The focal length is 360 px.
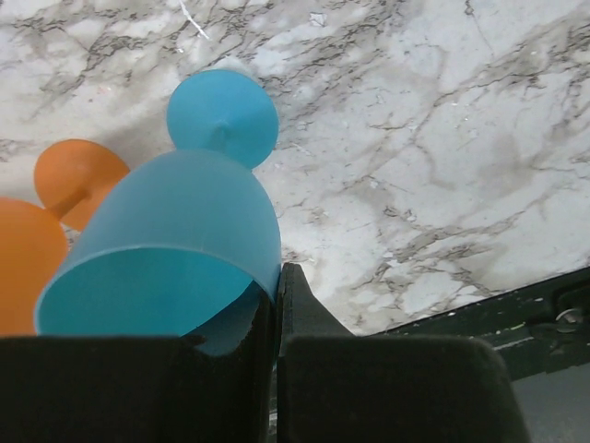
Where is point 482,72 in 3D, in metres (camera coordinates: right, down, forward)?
(0.129, -0.108, 0.251)

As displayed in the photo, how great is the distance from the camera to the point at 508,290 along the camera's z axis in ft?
1.11

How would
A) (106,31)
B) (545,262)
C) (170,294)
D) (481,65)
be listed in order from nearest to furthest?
(170,294) → (106,31) → (481,65) → (545,262)

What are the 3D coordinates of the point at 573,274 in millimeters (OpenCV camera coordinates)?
(259, 45, 336)

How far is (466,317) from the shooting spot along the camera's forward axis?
0.35m

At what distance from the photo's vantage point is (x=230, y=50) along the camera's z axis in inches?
9.29

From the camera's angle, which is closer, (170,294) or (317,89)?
(170,294)

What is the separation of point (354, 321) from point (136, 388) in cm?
33.1

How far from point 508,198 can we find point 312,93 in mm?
184

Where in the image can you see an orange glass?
(55, 194)

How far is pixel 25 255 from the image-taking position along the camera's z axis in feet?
0.53

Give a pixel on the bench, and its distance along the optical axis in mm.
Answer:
(442, 138), 271 mm

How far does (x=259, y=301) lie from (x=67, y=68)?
9.12 inches

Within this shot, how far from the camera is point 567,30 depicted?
242 mm

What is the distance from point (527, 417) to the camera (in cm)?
42.3

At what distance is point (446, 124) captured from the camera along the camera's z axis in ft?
0.87

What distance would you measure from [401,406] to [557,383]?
1.609ft

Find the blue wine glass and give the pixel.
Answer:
(175, 221)

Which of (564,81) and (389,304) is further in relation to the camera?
(389,304)

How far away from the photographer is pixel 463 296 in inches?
13.36
